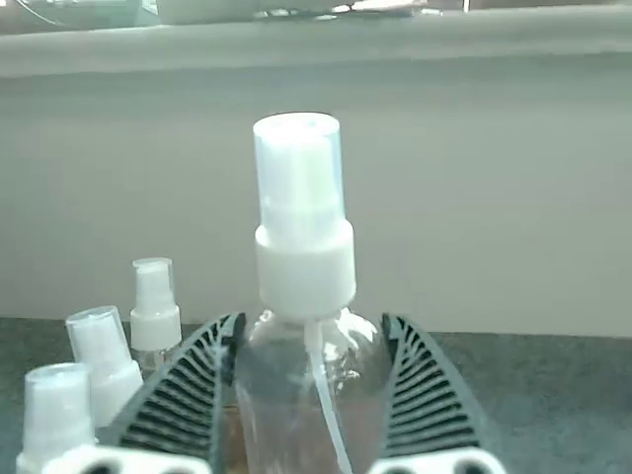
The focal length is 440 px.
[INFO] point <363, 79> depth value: 348 mm
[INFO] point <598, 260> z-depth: 371 mm
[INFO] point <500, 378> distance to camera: 343 mm
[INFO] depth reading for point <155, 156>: 395 mm
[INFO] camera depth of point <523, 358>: 366 mm
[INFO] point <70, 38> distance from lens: 343 mm
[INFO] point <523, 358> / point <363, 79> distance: 260 mm
